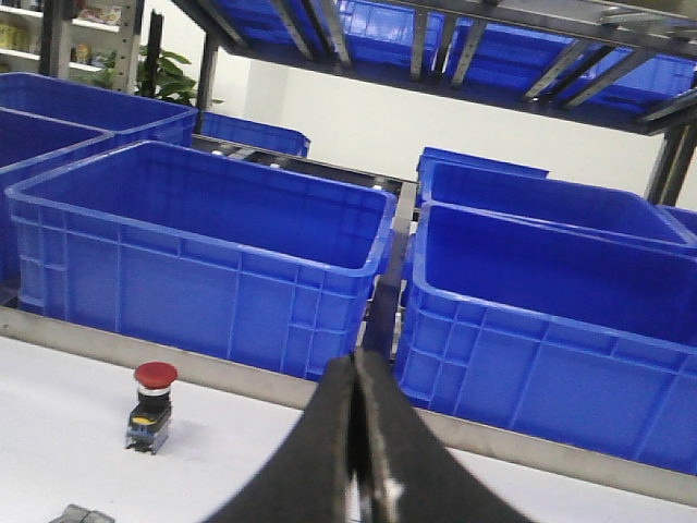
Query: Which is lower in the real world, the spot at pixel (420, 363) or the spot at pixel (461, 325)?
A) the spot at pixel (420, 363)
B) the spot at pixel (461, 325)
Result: A
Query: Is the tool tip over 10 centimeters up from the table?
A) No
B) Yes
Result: B
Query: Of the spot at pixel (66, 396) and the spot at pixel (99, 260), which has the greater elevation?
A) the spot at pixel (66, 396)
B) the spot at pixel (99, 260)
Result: B
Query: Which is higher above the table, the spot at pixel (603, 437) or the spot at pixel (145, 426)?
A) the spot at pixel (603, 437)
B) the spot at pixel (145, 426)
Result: A
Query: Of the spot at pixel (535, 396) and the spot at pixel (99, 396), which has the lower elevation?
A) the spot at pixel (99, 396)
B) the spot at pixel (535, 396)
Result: A
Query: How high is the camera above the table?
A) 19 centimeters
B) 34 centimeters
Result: B
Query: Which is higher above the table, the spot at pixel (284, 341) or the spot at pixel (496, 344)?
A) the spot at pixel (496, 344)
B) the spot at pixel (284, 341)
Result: A
